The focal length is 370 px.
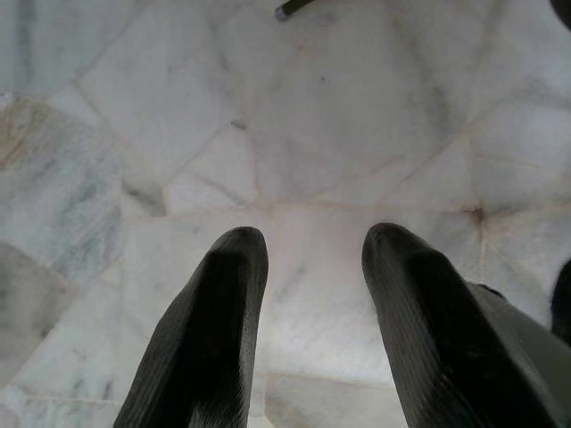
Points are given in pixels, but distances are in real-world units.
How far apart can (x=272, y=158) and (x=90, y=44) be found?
1.722 feet

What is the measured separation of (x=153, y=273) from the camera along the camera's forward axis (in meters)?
0.75

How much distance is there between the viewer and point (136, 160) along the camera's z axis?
77.8cm

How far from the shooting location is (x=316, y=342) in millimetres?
677

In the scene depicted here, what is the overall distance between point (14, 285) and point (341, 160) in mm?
791

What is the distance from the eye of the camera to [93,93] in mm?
825

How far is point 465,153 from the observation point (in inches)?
25.36

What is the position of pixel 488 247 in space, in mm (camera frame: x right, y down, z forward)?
(347, 60, 631)

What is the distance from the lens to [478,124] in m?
0.64

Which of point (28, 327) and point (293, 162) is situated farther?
point (28, 327)

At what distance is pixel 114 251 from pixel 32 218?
23.5 cm

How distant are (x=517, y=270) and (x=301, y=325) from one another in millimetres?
390

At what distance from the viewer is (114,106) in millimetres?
811

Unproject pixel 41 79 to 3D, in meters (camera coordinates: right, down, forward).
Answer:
(-0.579, -0.312, 0.847)

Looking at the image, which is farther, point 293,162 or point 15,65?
point 15,65

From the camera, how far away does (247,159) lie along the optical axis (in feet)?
2.35

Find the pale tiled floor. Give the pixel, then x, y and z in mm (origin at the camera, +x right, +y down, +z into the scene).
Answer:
(321, 115), at (62, -186, 692)
